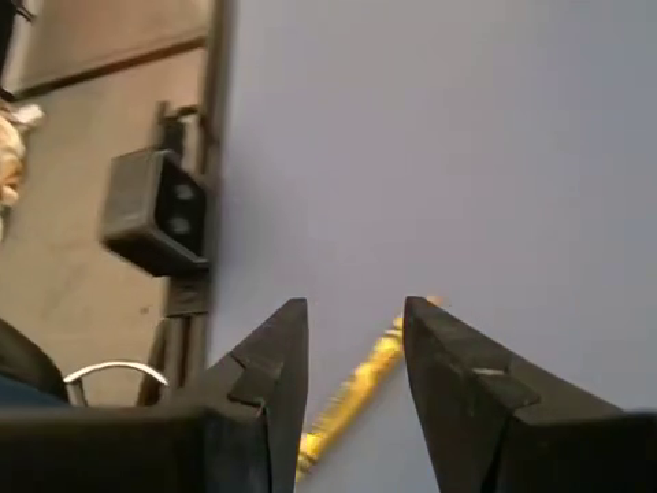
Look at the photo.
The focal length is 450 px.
The real-world distance between pixel (281, 393) and pixel (372, 230) is approximately 14.6 cm.
The distance between the lens and pixel (32, 204) is 141.5 cm.
The z-distance from the camera to pixel (372, 230) is 20.8 cm.
The 3D distance between pixel (215, 208) and pixel (32, 204) comes to 149.5 cm.
The distance between the lens and pixel (110, 96) is 152.5 cm.
For pixel (215, 208) versus pixel (281, 393), closer to the camera is pixel (281, 393).
